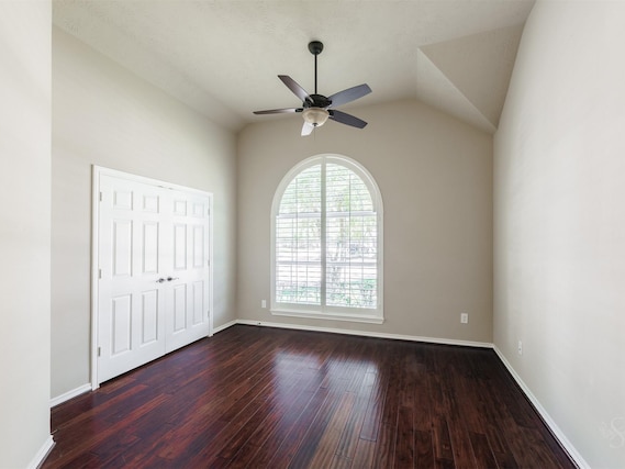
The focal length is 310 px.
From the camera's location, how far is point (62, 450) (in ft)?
6.60

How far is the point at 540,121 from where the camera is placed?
2438mm

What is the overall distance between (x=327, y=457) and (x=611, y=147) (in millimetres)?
2383

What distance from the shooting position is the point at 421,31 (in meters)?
2.86

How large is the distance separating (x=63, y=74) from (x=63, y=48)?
217mm

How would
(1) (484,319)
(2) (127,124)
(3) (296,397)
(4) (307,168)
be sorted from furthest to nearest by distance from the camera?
(4) (307,168) → (1) (484,319) → (2) (127,124) → (3) (296,397)

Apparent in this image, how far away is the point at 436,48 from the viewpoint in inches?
122

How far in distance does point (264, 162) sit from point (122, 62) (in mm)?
2315

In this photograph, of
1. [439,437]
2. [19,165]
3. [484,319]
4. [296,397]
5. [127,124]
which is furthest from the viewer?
[484,319]

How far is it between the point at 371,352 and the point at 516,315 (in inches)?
65.3

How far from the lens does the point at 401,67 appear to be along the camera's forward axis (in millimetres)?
3512

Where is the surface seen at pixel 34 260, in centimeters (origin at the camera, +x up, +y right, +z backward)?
(-16, -171, -188)

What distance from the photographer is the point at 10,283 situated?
5.38ft

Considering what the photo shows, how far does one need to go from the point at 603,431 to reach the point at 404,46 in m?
3.35

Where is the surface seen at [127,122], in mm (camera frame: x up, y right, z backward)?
(1199, -1975, -3271)

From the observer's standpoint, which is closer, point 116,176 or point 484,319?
point 116,176

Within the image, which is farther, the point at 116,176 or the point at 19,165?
the point at 116,176

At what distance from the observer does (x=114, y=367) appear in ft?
10.1

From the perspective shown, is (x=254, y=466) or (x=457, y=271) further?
(x=457, y=271)

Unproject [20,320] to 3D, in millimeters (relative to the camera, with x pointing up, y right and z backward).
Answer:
(-486, -1657, -1729)

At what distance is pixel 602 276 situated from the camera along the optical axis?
1.67 m

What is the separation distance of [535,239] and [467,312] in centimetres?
175

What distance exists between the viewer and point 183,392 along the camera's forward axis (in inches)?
110
